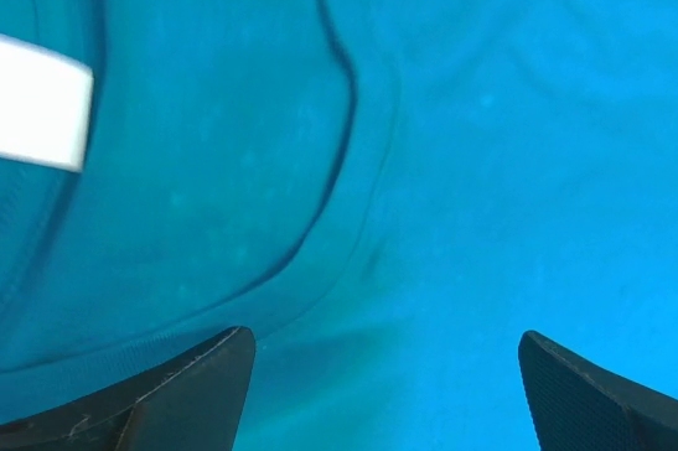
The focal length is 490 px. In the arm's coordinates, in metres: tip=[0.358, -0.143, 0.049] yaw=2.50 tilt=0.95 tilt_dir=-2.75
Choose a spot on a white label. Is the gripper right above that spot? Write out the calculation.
White label: pixel (45, 87)
Where the gripper would land: (335, 324)
Error right in the image ~ -0.082 m
Error up in the image ~ 0.067 m
Image right, in the arm's axes = (cos(yaw), sin(yaw)) = (cos(2.50), sin(2.50)) = (-0.801, 0.598)
Image up, in the arm's axes = (-sin(yaw), cos(yaw)) = (-0.598, -0.801)
Move = error right * image right + error up * image up = -0.082 * (-0.801, 0.598) + 0.067 * (-0.598, -0.801) = (0.026, -0.103) m
Goal = tip + move = (0.358, -0.143) + (0.026, -0.103) = (0.384, -0.246) m
Length of the move = sqrt(0.026**2 + (-0.103)**2) = 0.106 m
Lined up (within 0.02 m)? 0.106 >= 0.02, so no
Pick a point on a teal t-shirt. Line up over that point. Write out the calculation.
Teal t-shirt: pixel (387, 176)
Where the gripper would land: (335, 324)
Error right in the image ~ 0.021 m
Error up in the image ~ 0.053 m
Image right, in the arm's axes = (cos(yaw), sin(yaw)) = (cos(2.50), sin(2.50)) = (-0.801, 0.598)
Image up, in the arm's axes = (-sin(yaw), cos(yaw)) = (-0.598, -0.801)
Move = error right * image right + error up * image up = 0.021 * (-0.801, 0.598) + 0.053 * (-0.598, -0.801) = (-0.049, -0.030) m
Goal = tip + move = (0.358, -0.143) + (-0.049, -0.030) = (0.309, -0.173) m
Length of the move = sqrt((-0.049)**2 + (-0.030)**2) = 0.057 m
Already lined up (within 0.02 m)? 0.057 >= 0.02, so no
